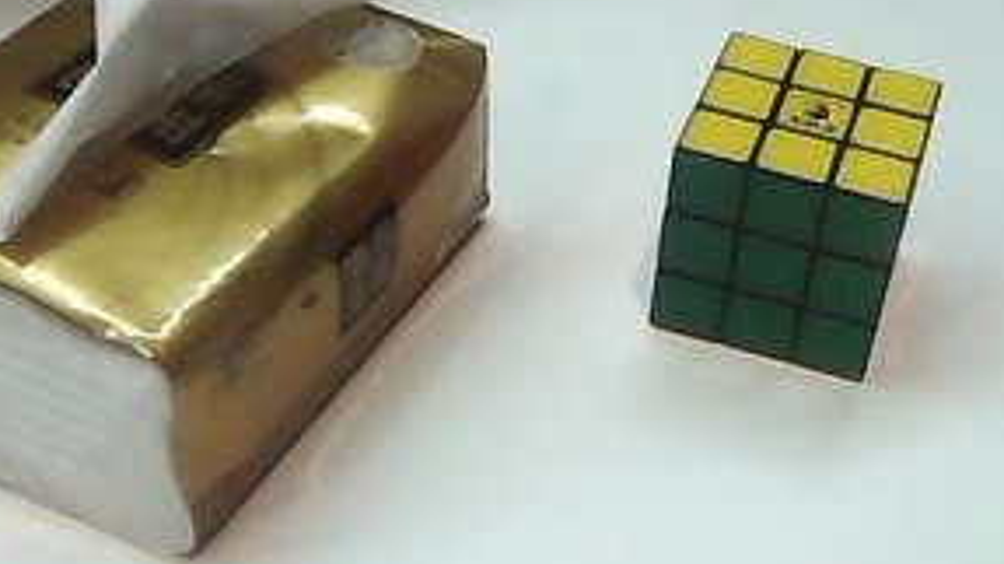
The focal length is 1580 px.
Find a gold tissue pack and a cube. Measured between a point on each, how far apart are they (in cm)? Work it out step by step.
Gold tissue pack: at (127, 359), depth ≈ 30.6 cm
Cube: at (802, 141), depth ≈ 37.9 cm
Gap in the image plane ≈ 14.5 cm
Depth gap = 37.9 - 30.6 = 7.3 cm
Distance = sqrt(gap in the image plane^2 + depth gap^2) = sqrt(14.5^2 + 7.3^2) = 16.2 cm
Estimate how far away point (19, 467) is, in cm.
33.8
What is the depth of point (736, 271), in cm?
39.1
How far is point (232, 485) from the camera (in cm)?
34.1
